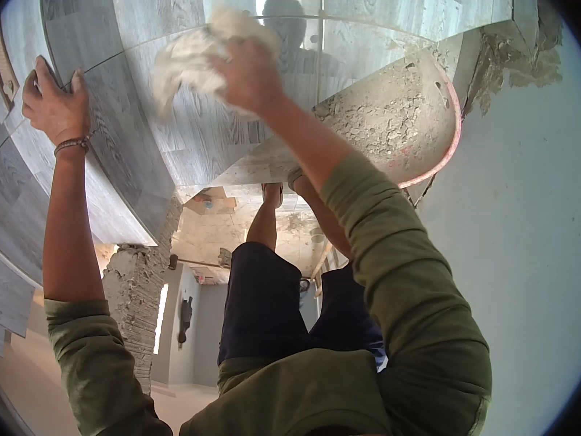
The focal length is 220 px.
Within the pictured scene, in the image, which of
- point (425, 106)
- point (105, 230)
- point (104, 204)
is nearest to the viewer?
point (104, 204)

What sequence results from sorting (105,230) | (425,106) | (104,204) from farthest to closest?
(425,106), (105,230), (104,204)

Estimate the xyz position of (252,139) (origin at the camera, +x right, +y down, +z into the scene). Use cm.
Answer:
(-8.3, -17.4, 47.2)

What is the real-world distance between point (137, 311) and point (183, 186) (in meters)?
0.36

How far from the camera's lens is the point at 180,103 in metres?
0.38

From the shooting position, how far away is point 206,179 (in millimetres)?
562

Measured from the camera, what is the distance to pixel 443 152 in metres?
0.56

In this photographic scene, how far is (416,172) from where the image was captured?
0.63m

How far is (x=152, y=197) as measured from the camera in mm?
442

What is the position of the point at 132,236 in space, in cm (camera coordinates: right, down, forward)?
(-35.6, 4.3, 41.3)

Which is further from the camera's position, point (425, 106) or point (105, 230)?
point (425, 106)

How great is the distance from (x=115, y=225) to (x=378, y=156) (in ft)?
2.58

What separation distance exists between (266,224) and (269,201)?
0.15 m

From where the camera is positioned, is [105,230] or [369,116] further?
[369,116]

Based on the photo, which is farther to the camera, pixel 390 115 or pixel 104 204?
pixel 390 115

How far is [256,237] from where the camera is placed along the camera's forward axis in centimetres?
77.8

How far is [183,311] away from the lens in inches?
149.37

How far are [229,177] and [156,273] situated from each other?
0.47m

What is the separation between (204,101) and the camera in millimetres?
388

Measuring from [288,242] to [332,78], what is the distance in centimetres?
351.3

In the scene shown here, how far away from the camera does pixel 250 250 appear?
2.129ft

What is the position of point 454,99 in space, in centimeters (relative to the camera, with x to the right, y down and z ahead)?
(45.8, -31.8, 42.6)

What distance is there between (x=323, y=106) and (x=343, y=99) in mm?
60
